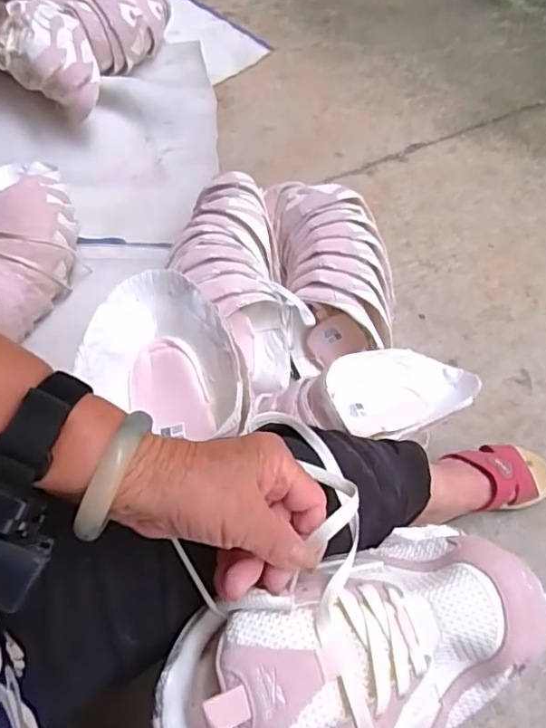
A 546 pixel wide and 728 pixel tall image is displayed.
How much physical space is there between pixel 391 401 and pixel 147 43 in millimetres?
964

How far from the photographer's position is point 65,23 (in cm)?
102.3

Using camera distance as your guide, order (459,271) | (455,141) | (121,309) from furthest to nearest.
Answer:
1. (455,141)
2. (459,271)
3. (121,309)

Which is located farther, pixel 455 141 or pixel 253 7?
pixel 253 7

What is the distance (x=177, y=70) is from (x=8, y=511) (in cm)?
119.4

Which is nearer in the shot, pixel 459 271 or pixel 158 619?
pixel 158 619

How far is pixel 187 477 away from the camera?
276 millimetres

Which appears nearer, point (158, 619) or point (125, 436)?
point (125, 436)

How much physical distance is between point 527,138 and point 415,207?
1.135ft

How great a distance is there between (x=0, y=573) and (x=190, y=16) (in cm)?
144.8

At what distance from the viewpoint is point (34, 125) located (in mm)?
1144

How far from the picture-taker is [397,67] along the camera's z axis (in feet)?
4.102

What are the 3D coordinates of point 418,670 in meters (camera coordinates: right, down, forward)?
(0.081, 0.167, 0.316)

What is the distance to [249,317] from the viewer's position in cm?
78.1

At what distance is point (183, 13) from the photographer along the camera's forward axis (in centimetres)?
131.5

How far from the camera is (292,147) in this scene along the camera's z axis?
1122 millimetres

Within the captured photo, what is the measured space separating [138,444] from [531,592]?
0.254 m

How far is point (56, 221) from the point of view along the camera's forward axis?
0.816 meters

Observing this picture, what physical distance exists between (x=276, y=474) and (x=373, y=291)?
0.521 m

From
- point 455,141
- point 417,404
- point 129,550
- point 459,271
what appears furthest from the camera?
point 455,141

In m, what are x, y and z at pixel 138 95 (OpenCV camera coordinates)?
(-0.283, -0.566, 1.132)

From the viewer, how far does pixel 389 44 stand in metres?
1.305

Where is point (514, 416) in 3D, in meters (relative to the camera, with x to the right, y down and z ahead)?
(0.366, 0.077, 0.829)
